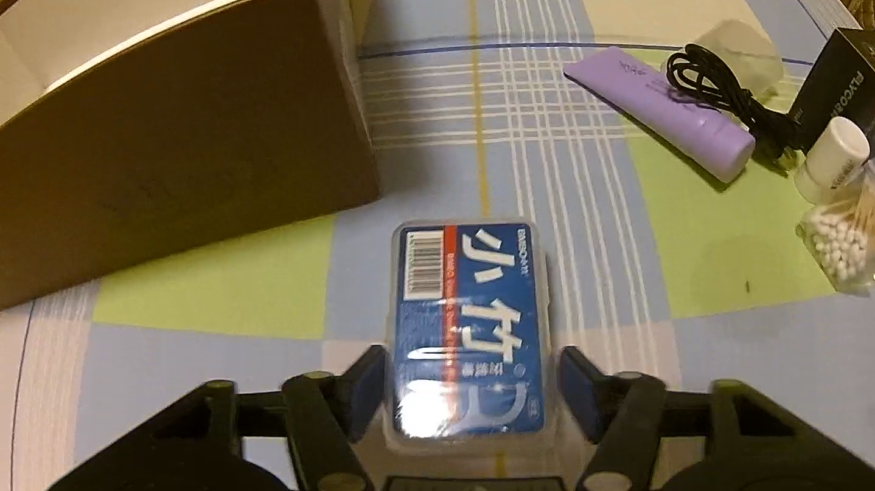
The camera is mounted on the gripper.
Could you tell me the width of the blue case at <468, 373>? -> approx. 4.9 cm
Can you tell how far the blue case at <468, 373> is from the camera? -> approx. 13.4 cm
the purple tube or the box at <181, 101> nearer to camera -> the box
